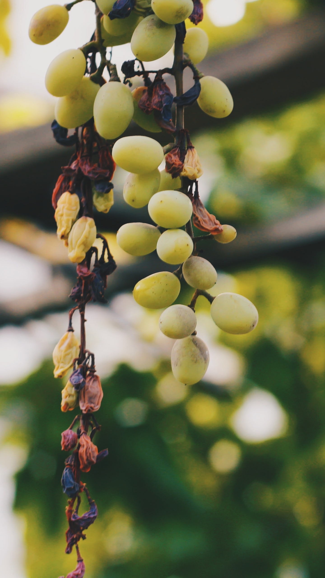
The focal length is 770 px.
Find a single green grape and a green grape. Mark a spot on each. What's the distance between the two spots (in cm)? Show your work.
Single green grape: at (138, 238), depth ~ 32.1 cm
Green grape: at (112, 109), depth ~ 31.4 cm
Gap in the image plane ~ 5.3 cm
Depth gap = 32.1 - 31.4 = 0.7 cm
Straight-line distance = sqrt(gap in the image plane**2 + depth gap**2) = sqrt(5.3**2 + 0.7**2) = 5.3 cm
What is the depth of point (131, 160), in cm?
30.6
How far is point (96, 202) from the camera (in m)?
0.343
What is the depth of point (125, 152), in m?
0.306
